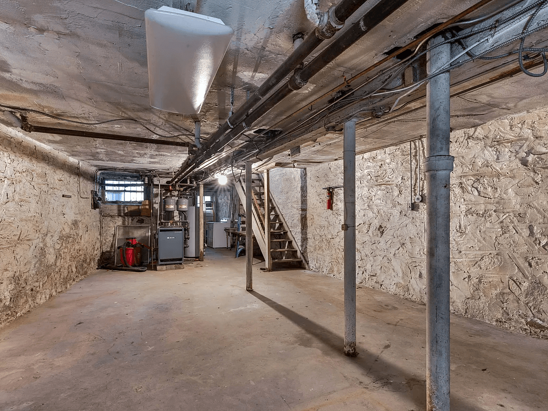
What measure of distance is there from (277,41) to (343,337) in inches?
99.9

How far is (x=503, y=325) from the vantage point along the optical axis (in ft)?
9.74

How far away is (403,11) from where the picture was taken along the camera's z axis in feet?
4.69

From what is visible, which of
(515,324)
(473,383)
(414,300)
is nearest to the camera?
(473,383)

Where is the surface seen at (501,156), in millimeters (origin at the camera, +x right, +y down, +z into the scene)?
(2308, -497, 3021)

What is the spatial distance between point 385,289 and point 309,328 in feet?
6.00

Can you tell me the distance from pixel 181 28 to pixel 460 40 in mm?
1441

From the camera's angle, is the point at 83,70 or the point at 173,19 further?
the point at 83,70

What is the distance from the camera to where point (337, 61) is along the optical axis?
1874mm

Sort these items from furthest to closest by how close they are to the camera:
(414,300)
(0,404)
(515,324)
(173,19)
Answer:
(414,300)
(515,324)
(0,404)
(173,19)

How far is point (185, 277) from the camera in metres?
5.19

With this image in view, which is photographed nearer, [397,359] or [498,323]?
[397,359]

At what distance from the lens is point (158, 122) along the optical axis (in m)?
2.95

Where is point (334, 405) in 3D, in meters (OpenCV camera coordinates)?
(0.37, 1.24, 1.75)

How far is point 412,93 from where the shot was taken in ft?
7.01

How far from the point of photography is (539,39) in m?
1.62

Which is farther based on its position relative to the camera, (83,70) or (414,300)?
(414,300)

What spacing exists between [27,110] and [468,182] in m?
4.57

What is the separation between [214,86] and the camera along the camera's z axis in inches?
85.2

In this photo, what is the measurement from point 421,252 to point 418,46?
9.13 feet

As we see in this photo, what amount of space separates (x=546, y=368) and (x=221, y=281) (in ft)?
13.0

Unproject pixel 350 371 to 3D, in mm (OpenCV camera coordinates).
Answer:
(562, 1246, 2131)

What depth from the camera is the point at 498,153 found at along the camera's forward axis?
3044 millimetres
